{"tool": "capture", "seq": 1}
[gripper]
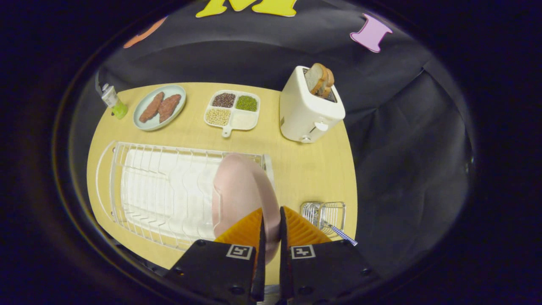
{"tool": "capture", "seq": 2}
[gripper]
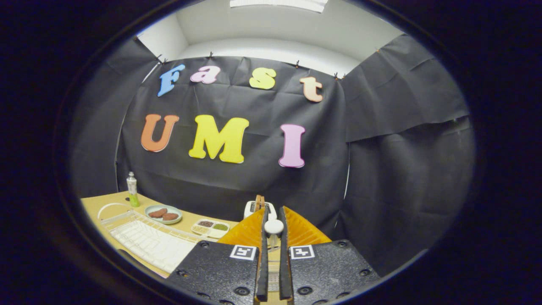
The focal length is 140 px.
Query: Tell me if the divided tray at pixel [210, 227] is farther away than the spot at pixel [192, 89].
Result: No
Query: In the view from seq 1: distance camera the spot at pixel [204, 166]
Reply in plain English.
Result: Approximately 0.300 meters.
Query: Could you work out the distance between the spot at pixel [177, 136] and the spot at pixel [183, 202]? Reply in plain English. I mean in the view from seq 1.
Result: Roughly 0.206 meters in a straight line.
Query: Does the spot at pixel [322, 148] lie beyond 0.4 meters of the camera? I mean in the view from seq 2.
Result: Yes
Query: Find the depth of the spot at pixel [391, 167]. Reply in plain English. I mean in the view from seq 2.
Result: The spot at pixel [391, 167] sits about 0.513 meters away.
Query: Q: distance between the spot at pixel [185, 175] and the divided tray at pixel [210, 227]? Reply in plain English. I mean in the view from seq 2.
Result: Somewhere around 0.404 meters.
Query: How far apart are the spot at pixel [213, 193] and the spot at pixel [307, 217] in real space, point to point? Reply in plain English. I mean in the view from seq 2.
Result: ~0.623 meters
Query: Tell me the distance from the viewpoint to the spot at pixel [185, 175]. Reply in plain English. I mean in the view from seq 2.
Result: About 0.697 meters.
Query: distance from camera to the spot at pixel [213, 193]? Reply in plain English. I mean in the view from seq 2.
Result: 0.721 meters, roughly.
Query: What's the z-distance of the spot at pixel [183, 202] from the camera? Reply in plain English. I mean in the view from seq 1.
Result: 0.250 meters or so.
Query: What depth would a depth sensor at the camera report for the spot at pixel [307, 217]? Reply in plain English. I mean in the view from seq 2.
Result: I'd say 0.803 meters.
